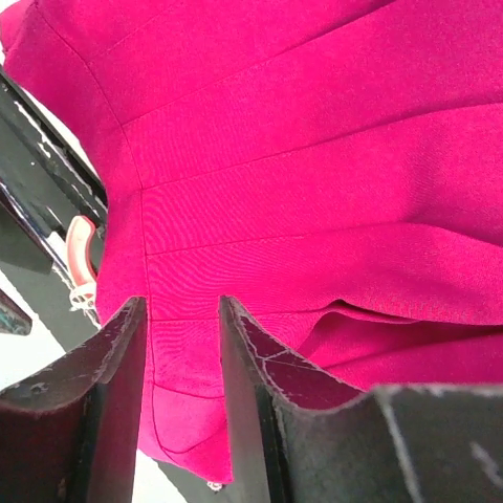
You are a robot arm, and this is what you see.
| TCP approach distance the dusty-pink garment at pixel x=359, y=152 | 9.8cm |
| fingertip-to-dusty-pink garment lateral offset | Right by 8.7cm |
